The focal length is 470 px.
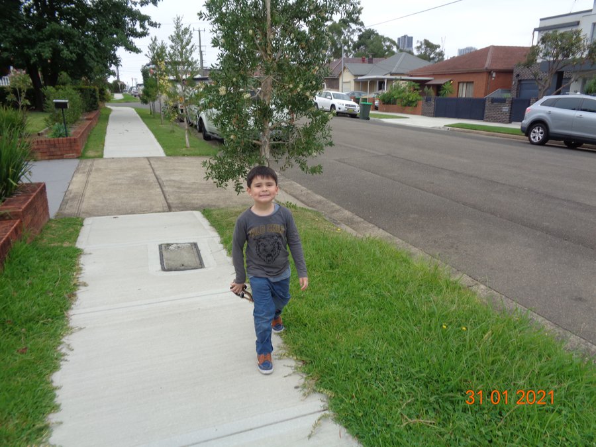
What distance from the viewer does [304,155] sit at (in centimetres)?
611

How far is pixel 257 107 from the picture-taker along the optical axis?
557 centimetres

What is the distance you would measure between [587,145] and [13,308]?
18.7 meters

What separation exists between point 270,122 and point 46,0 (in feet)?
76.2

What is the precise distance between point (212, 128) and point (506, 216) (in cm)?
1062

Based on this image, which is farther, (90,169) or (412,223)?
(90,169)

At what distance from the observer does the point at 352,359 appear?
3.01m

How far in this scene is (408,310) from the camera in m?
3.58

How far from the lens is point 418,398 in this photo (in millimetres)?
2643

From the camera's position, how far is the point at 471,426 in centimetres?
246

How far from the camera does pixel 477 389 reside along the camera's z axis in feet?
8.70

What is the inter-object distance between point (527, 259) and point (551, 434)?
331 centimetres

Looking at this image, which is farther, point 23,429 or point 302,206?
point 302,206

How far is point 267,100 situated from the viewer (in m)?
5.66

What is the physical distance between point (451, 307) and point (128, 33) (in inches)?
1036

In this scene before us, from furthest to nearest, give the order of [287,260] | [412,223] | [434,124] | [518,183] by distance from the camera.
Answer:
[434,124] > [518,183] > [412,223] > [287,260]

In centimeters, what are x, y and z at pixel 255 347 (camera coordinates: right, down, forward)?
(-29, 85, 322)

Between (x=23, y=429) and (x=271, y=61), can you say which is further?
(x=271, y=61)

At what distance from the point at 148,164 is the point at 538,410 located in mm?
9758

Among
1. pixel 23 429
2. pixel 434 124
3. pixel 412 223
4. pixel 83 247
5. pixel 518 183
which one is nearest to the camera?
pixel 23 429

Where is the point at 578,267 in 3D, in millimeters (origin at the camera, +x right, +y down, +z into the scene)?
(3030, 479, 5113)

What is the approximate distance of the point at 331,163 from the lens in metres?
11.8

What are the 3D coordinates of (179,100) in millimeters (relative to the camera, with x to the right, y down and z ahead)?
(-3600, -3751, 14414)
